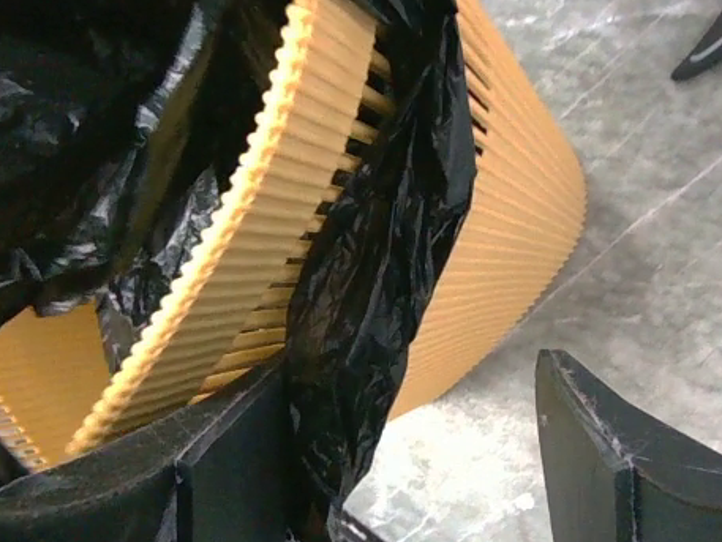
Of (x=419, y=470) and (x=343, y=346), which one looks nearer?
(x=343, y=346)

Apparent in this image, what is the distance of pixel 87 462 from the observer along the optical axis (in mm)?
89

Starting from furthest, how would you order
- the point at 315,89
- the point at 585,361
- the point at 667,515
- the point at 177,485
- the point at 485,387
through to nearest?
the point at 485,387 → the point at 585,361 → the point at 315,89 → the point at 177,485 → the point at 667,515

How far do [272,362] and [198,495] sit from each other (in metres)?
0.047

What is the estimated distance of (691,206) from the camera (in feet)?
1.101

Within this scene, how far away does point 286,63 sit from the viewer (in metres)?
0.105

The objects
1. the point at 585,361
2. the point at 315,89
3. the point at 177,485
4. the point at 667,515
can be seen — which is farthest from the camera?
the point at 585,361

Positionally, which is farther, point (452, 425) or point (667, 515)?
point (452, 425)

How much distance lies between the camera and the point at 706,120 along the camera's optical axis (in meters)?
0.334

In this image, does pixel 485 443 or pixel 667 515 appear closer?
pixel 667 515

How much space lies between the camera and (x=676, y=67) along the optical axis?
0.337 metres

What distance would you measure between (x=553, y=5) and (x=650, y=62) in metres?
0.066

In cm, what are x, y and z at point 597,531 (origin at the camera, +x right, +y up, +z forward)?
(3.0, -3.3, 8.4)

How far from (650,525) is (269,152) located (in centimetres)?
7.4

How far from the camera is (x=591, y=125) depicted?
1.192 ft

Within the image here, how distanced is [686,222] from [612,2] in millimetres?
128

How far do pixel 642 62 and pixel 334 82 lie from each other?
0.977 feet

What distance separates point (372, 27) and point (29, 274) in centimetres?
11.8

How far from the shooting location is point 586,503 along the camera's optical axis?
3.61 inches

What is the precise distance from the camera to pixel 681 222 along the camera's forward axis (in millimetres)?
338

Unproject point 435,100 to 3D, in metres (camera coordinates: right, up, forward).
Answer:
(0.013, 0.030, 0.119)

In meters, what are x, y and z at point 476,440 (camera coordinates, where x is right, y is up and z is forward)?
(0.067, -0.097, 0.388)

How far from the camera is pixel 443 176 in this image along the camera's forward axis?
12.1 cm
